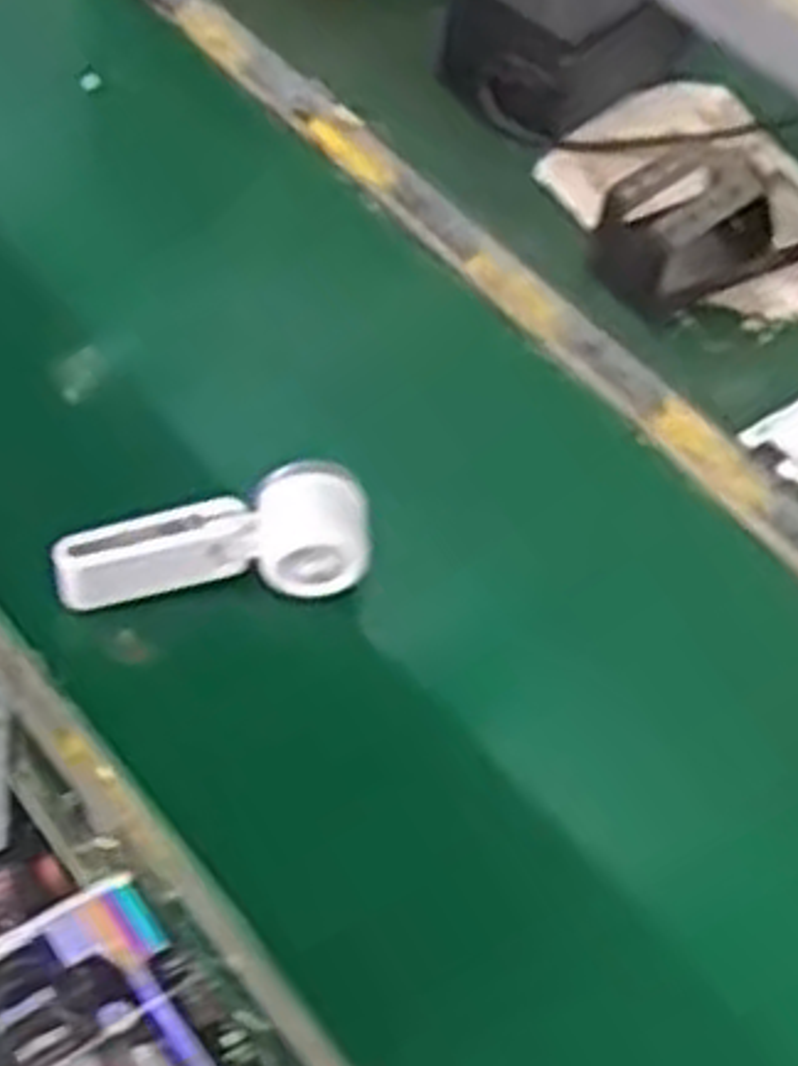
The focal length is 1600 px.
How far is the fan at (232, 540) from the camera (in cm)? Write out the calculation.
Opposite edges: (51, 548), (372, 532)
Real size ≈ 17.6 cm
Apparent size = √((372 − 51)² + (548 − 532)²) = 321 px
Distance = focal length × real size ÷ apparent size = 1600 × 17.6 ÷ 321 = 87.7 cm
